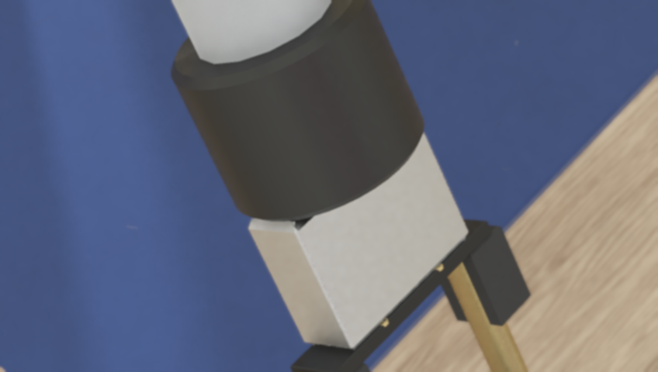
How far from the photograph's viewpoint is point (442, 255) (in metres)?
0.837

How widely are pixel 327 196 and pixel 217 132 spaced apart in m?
0.044

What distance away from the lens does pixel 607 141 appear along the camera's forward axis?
1.785 meters

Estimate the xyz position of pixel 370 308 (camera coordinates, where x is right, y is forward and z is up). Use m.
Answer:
(0.015, 0.812, -0.044)

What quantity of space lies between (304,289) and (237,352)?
26.6 centimetres

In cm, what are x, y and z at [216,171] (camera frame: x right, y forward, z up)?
(-5.4, 108.3, 0.7)

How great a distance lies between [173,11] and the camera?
43.28 inches

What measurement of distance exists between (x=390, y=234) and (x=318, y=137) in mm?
66

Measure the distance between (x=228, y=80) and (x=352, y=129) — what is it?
0.046 m

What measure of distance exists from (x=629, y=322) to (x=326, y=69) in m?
1.031

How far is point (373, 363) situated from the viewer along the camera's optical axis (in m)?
1.066

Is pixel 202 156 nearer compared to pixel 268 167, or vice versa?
pixel 268 167

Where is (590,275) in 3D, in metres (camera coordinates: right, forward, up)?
(0.204, 1.763, -0.070)

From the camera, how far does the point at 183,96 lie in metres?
0.783

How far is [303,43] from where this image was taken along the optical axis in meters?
0.759

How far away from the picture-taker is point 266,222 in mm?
798

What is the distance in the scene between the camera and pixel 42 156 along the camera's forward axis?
1.085 metres

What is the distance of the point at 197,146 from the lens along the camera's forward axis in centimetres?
108.5

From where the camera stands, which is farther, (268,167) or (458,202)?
(458,202)

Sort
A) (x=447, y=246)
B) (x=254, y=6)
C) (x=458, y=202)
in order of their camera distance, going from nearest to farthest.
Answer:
(x=254, y=6) < (x=447, y=246) < (x=458, y=202)

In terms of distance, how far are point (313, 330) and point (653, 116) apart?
1.013m

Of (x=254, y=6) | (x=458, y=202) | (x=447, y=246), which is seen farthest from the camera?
(x=458, y=202)

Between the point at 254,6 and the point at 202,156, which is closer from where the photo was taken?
the point at 254,6
